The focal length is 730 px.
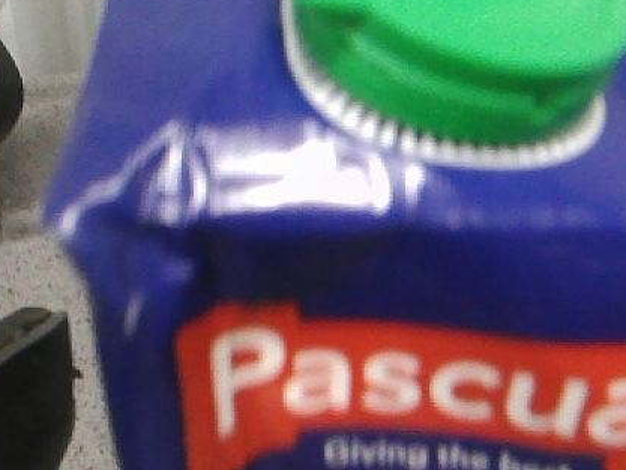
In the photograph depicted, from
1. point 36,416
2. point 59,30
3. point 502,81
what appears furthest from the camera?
point 59,30

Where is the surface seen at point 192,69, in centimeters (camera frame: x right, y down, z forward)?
(-1.0, -1.4, 6.2)

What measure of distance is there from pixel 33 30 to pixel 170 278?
47.8 cm

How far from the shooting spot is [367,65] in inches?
2.20

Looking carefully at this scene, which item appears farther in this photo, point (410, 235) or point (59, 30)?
point (59, 30)

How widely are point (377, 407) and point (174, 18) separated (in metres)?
0.04

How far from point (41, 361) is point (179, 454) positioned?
31mm

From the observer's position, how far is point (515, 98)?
0.178 ft

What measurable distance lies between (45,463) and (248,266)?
0.05m

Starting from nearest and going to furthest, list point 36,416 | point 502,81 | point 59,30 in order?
point 502,81 → point 36,416 → point 59,30

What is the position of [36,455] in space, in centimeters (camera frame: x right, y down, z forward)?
(-3.2, 2.5, 8.8)

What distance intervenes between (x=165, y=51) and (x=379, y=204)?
2.4cm

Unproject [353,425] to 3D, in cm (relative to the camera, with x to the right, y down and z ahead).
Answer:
(0.3, 1.6, 6.2)

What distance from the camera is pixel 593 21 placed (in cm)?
5.7

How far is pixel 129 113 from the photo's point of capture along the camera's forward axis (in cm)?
6.0

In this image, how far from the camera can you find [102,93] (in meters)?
0.06

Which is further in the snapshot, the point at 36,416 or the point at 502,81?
the point at 36,416

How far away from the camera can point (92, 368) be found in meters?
0.29

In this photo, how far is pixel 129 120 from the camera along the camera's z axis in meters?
0.06

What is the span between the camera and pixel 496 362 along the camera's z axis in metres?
0.06

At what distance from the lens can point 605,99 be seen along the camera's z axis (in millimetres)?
60

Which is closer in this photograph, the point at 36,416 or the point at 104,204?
the point at 104,204
